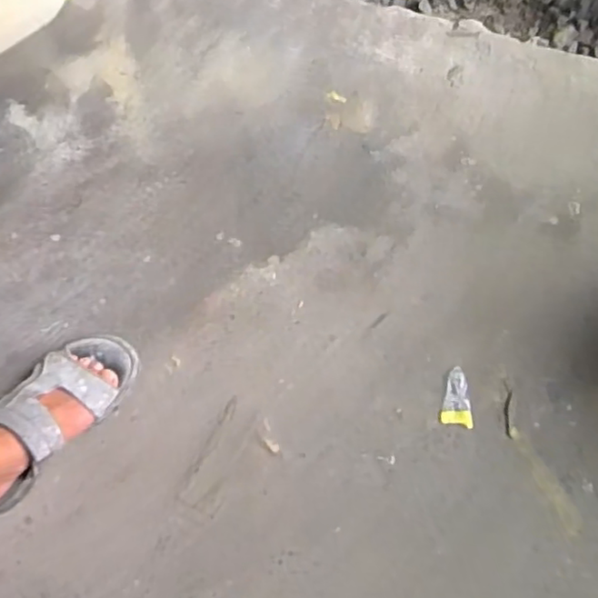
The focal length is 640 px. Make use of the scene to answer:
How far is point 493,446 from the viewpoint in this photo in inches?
30.98

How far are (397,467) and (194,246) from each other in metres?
0.384

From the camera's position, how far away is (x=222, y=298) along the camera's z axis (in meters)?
0.828

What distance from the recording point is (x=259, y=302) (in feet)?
2.717

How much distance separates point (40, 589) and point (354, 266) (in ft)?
1.817

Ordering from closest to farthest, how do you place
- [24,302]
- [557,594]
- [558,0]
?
[557,594]
[24,302]
[558,0]

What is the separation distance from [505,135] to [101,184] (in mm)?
555

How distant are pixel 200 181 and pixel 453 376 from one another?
1.386 ft

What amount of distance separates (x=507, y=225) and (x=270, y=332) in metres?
0.348

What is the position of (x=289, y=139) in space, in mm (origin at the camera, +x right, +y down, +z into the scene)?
(-13, -220, 877)

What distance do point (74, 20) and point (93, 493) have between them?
65.6 centimetres

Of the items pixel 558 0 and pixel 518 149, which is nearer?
pixel 518 149

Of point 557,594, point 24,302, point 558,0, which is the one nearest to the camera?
point 557,594

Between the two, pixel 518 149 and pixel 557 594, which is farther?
pixel 518 149

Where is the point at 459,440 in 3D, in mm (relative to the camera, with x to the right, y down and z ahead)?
(199, 175, 787)

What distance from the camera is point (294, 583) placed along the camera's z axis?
0.751m

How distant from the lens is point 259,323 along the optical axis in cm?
82.2

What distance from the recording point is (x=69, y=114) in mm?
888

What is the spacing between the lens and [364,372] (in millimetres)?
801

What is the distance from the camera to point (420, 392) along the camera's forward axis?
2.611 ft

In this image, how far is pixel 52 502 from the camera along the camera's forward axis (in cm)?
78.3

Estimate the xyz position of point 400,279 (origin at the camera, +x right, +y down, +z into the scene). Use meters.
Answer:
(0.133, -0.026, 0.837)

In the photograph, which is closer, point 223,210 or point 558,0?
point 223,210
